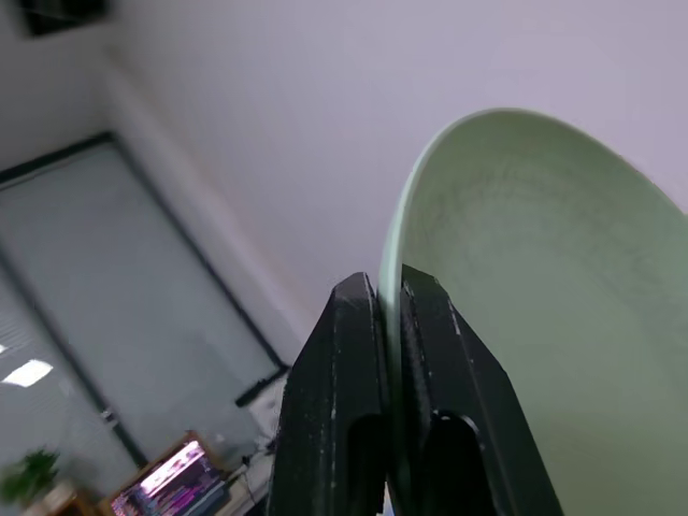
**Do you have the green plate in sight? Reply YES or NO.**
YES

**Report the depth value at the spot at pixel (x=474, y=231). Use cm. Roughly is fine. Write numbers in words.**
Fourteen centimetres

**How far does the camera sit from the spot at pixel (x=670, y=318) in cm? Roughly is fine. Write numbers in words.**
Seventeen centimetres

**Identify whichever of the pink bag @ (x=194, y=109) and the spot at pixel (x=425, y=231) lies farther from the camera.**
Not in frame

